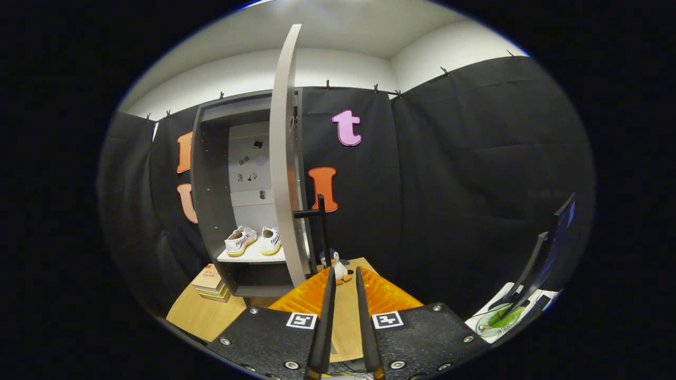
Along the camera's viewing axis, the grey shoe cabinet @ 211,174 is 49.2 centimetres out.
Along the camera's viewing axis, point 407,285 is 110.2 centimetres out.
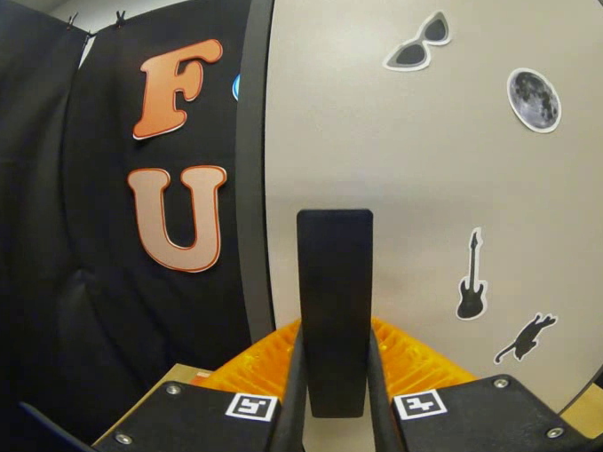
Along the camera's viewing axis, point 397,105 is 13.5 centimetres out.
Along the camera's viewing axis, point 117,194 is 73.2 centimetres out.
